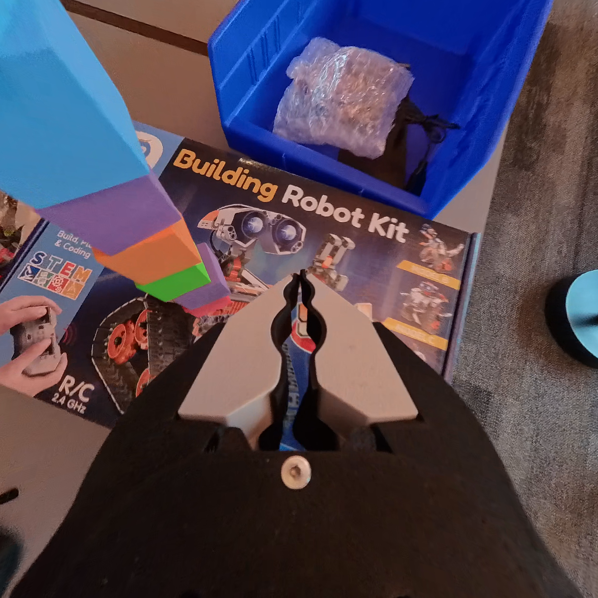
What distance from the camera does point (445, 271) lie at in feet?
0.626

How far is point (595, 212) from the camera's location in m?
1.091

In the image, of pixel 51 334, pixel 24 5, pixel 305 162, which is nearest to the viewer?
pixel 24 5

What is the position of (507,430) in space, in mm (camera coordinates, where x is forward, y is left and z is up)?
(881, -733, -463)

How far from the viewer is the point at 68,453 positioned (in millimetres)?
206

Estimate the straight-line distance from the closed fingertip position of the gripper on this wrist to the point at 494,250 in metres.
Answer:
1.219

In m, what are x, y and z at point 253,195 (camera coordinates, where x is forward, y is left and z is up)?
(0.203, 0.036, 0.083)

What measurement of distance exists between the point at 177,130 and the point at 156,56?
116mm

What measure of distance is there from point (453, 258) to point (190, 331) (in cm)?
20.3

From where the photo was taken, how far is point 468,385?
915 millimetres

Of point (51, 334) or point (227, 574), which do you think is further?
point (51, 334)

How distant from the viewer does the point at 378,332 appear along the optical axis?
90 millimetres

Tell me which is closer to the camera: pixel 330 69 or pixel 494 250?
pixel 330 69

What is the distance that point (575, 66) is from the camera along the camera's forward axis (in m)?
1.293

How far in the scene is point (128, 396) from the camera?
0.163 metres

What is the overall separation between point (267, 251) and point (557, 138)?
5.721 feet

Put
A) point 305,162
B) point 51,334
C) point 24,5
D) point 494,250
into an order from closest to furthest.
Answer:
point 24,5 → point 51,334 → point 305,162 → point 494,250

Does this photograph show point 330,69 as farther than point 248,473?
Yes

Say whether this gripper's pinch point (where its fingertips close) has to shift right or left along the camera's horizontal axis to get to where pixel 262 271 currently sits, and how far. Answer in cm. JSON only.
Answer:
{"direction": "left", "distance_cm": 2.8}

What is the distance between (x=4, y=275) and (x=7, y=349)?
55mm

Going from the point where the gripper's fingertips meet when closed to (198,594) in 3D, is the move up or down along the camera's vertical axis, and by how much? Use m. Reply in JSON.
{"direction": "down", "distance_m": 0.058}

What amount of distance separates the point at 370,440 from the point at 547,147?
175.5 cm

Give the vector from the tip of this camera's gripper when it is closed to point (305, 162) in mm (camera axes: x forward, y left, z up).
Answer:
(69, -5, 105)

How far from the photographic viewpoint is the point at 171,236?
0.083 metres

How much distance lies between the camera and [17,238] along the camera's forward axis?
0.798ft

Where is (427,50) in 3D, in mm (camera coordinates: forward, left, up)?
(320, -164, 316)

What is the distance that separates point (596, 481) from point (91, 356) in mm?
1452
